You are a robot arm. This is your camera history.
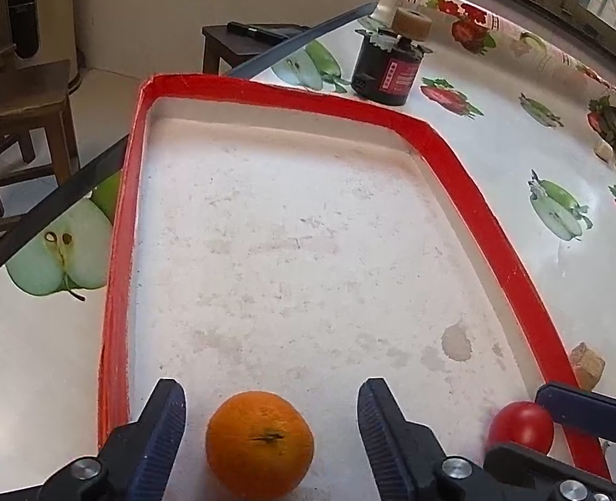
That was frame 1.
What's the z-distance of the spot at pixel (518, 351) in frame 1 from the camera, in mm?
205

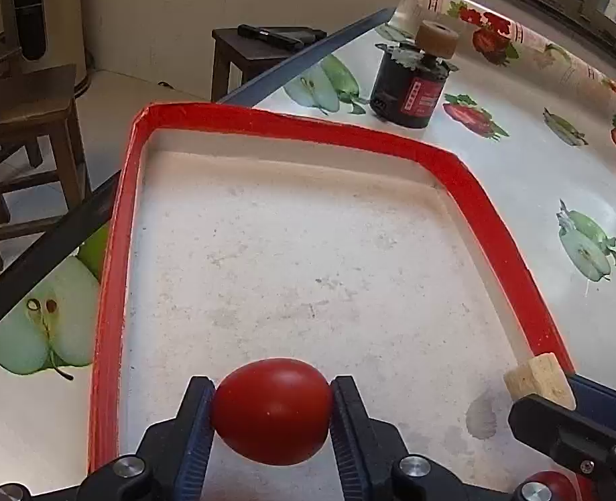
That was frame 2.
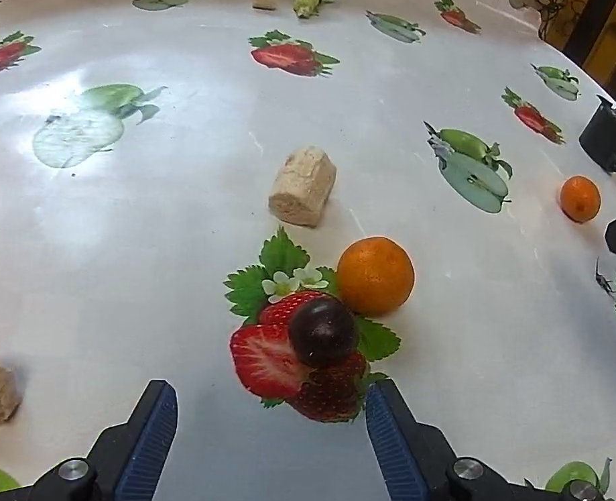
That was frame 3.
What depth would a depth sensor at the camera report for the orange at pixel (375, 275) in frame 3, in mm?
172

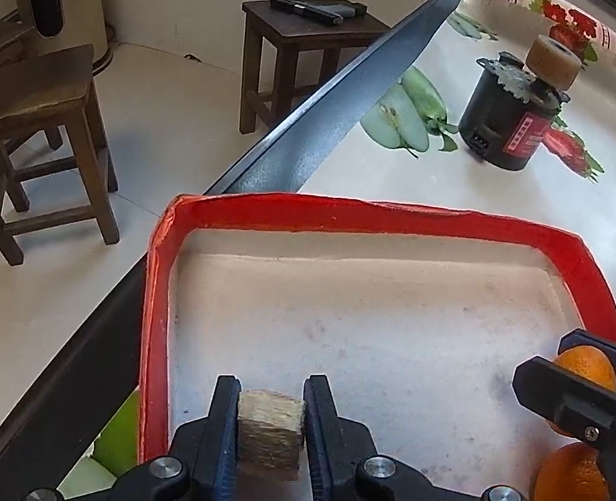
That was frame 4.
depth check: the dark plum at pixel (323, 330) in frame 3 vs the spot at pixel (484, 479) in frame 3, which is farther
dark plum at pixel (323, 330) in frame 3

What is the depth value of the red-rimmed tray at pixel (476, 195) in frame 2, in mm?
252

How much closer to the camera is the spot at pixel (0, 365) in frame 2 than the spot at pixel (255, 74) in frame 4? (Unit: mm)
1091

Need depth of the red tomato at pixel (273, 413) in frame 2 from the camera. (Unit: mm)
101

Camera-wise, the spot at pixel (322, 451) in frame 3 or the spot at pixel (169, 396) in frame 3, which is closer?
spot at pixel (169, 396) in frame 3

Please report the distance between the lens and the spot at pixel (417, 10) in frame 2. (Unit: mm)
489

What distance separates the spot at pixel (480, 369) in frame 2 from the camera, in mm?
189

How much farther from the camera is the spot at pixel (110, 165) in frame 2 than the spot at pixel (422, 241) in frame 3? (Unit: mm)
1130

